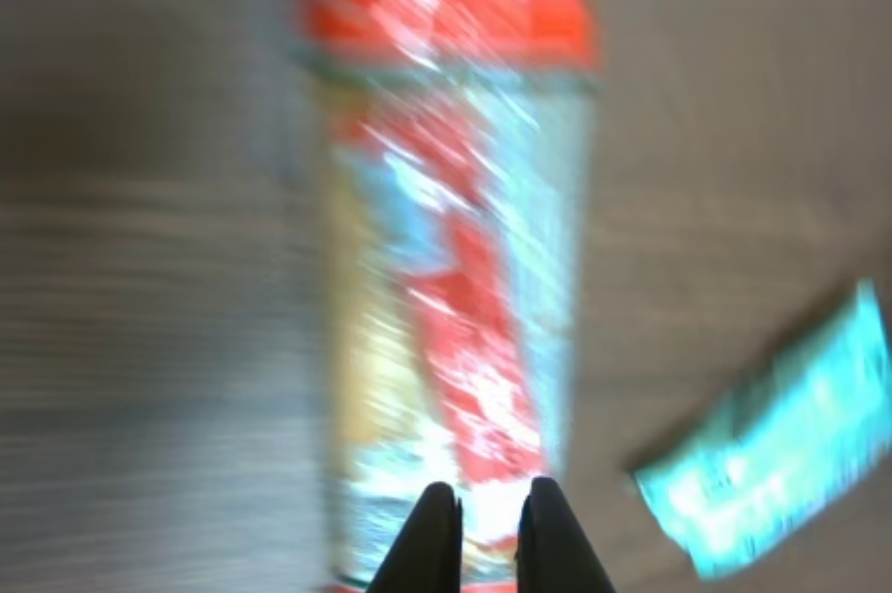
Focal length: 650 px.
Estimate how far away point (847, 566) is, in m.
0.369
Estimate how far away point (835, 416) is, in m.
0.294
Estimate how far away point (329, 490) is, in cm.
24.6
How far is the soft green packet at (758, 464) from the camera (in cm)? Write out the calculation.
Real span ≈ 13.0 cm
Edge pixels: (673, 536), (890, 355)
Apparent span = √((890 − 673)² + (536 − 355)²) = 283 px
Distance from the camera = focal length × real span ÷ apparent span = 650 × 13.0 ÷ 283 = 29.9 cm
